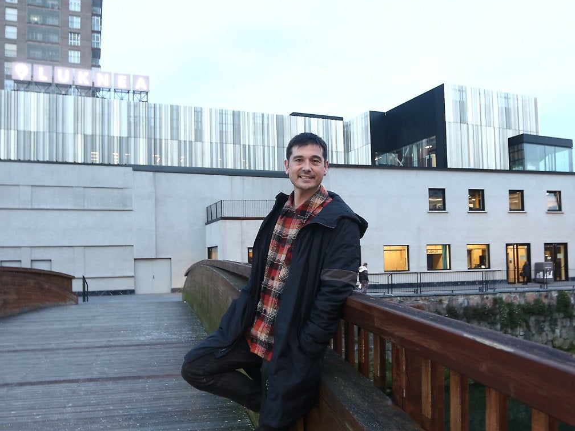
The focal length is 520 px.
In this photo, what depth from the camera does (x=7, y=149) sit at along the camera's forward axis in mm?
41032

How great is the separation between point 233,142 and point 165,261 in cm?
2047

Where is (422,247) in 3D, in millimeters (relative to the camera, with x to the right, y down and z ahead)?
(7210, 1756, 27889)

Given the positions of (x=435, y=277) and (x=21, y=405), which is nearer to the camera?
(x=21, y=405)

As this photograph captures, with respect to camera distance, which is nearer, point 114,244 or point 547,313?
point 547,313

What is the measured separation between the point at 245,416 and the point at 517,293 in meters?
17.8

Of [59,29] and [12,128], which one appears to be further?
[59,29]

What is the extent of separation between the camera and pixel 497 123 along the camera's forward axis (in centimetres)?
4309

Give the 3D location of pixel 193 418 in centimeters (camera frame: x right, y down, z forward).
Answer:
(-74, 161, 404)

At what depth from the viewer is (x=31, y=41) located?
207ft

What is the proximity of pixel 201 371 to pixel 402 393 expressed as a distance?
1.02m

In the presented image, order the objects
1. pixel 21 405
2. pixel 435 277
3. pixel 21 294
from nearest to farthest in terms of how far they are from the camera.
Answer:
pixel 21 405
pixel 21 294
pixel 435 277

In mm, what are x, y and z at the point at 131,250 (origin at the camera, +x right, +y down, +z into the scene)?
(-8537, 1956, 28547)

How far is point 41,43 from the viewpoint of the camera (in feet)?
209

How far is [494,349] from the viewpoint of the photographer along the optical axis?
1.40 m

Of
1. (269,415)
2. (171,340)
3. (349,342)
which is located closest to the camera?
(269,415)

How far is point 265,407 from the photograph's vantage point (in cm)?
225

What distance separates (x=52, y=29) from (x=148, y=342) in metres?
67.4

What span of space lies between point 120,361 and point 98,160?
39.6 m

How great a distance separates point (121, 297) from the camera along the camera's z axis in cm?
2622

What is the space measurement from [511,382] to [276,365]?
1.08m

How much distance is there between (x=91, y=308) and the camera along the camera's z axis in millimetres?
12623

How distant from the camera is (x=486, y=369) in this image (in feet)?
4.73
